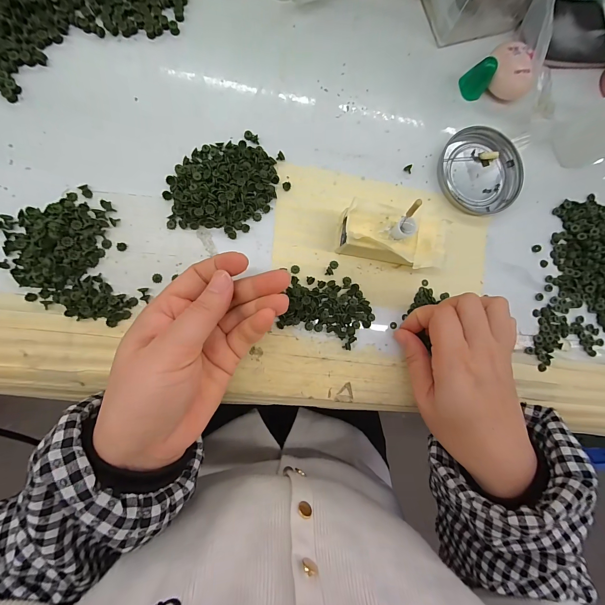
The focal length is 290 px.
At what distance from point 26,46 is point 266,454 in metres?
0.41

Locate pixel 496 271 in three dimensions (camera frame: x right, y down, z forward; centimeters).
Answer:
(18.0, -2.9, 27.1)

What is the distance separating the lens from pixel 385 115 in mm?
264

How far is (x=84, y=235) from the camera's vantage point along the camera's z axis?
219 mm

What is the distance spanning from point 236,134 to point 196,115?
0.117 feet

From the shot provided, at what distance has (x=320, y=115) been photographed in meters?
0.26

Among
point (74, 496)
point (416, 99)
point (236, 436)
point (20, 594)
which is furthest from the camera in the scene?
point (236, 436)

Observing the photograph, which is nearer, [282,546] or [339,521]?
[282,546]

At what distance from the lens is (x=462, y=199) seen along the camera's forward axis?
0.27 meters

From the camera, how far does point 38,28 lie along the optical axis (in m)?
0.22

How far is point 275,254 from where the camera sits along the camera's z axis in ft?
0.80

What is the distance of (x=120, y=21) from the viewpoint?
23.3 cm

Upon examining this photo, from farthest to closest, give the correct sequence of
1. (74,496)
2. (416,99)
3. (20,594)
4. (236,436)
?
(236,436) > (416,99) > (20,594) > (74,496)

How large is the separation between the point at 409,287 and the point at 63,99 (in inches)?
12.58

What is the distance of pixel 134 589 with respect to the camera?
0.16 m

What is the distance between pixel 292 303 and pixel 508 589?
0.958ft

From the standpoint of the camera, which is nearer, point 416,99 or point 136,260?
point 136,260

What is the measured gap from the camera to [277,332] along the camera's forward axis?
240mm

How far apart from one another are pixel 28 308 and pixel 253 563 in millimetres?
233

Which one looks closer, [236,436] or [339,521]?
[339,521]

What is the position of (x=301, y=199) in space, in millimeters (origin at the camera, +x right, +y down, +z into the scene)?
(-1, -88, 250)

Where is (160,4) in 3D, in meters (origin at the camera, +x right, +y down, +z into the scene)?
(-0.116, -0.244, 0.239)

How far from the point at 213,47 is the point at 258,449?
0.39 meters
